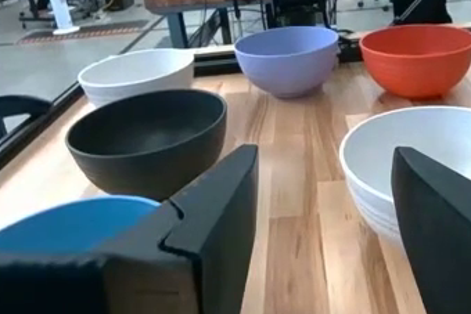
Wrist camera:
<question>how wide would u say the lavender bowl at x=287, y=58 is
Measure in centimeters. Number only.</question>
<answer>13.2</answer>
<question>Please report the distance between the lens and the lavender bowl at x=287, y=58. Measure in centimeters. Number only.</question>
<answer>56.5</answer>
